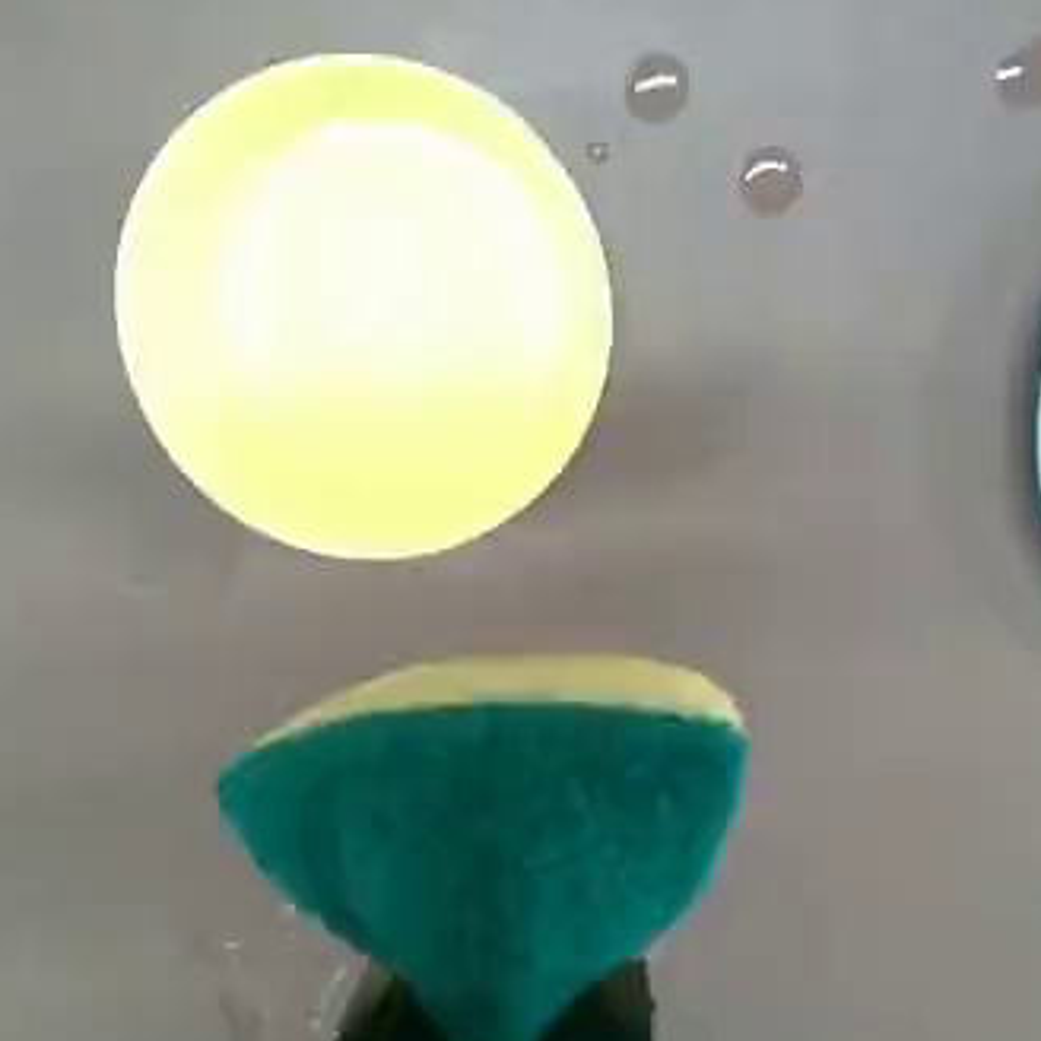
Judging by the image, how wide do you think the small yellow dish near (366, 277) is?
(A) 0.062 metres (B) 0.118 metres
(B)
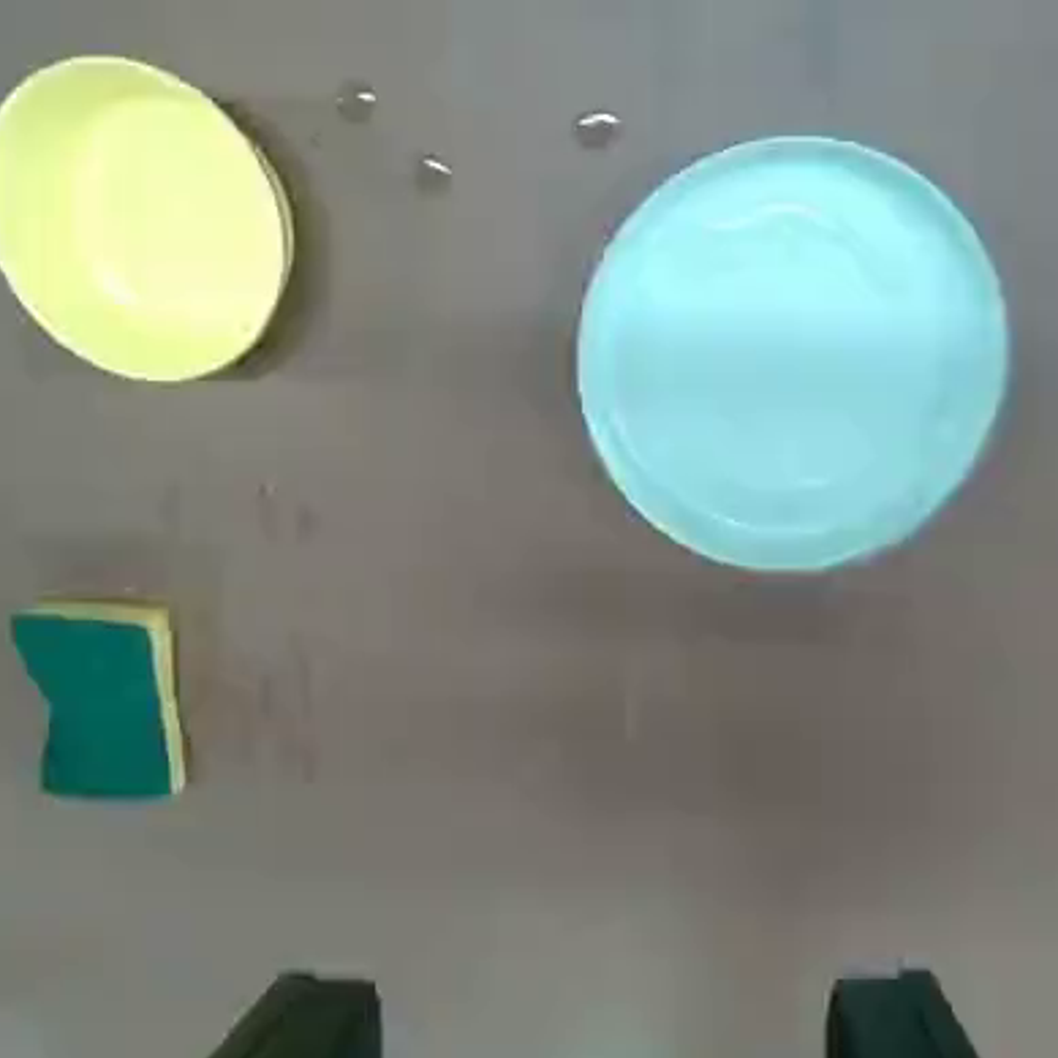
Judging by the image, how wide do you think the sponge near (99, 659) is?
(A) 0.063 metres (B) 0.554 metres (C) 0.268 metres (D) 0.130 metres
(A)
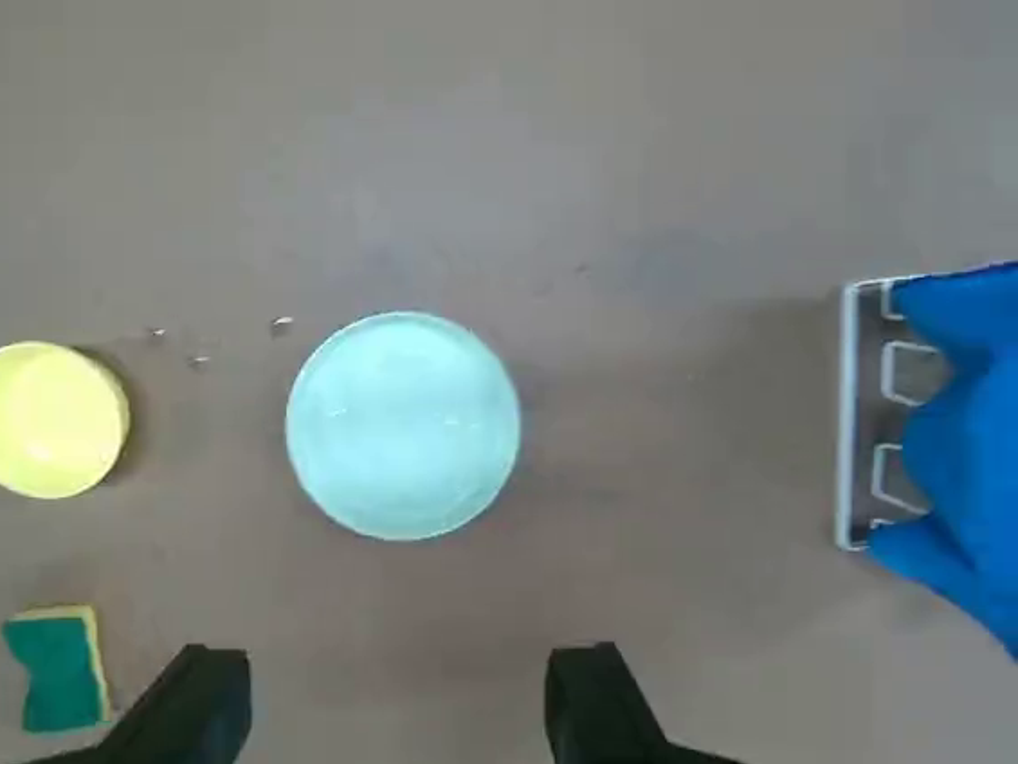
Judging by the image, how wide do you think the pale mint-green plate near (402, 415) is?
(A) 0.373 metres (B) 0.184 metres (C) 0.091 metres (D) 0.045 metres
(B)
